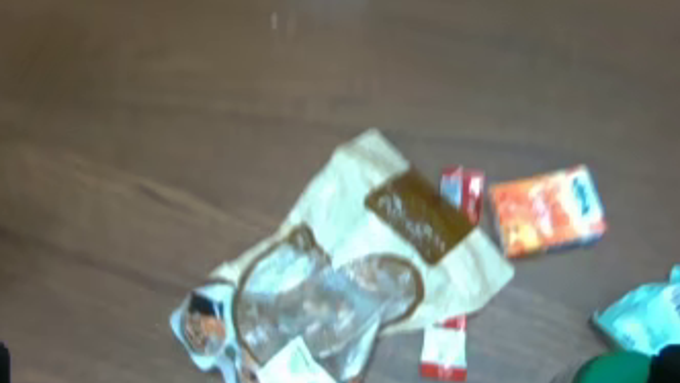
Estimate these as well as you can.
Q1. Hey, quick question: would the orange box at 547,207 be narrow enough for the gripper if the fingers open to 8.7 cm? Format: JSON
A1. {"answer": true}

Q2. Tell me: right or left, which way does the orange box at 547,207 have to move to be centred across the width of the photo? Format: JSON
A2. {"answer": "left"}

